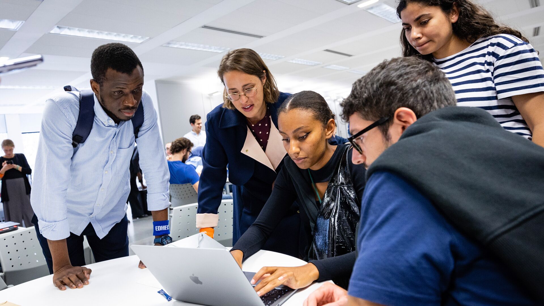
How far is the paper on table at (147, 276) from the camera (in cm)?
126.7
